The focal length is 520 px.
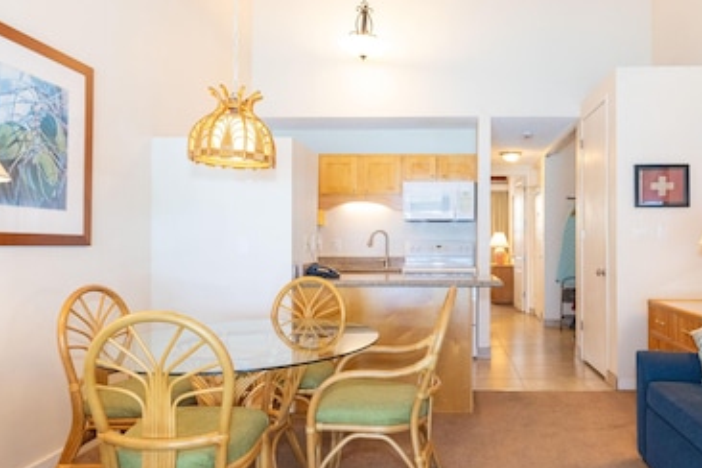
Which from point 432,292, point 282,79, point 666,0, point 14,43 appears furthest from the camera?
point 282,79

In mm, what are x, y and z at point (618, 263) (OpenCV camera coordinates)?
(2076, 229, 3702)

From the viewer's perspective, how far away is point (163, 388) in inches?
65.6

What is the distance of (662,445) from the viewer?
7.07ft

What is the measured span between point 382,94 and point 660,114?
264 centimetres

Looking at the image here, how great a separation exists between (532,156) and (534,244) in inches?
57.9

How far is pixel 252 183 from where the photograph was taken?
400cm

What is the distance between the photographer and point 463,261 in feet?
20.2

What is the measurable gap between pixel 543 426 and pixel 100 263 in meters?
2.87

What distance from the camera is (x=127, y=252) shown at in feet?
12.2

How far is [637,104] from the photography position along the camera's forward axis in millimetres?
3708

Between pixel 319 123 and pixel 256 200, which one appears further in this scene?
pixel 319 123

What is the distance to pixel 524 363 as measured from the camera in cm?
475

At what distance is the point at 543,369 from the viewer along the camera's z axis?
14.8 ft

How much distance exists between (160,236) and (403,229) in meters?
3.04

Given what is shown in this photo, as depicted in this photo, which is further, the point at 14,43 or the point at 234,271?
the point at 234,271

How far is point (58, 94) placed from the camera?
9.86ft

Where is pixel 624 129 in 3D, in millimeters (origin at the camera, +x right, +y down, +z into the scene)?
(2132, -818, 3725)

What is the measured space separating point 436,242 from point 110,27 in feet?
13.0

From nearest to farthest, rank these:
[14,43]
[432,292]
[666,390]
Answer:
[666,390]
[14,43]
[432,292]

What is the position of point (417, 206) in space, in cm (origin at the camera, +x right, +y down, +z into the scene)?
(78, -31, 579)

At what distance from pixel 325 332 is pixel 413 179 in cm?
361
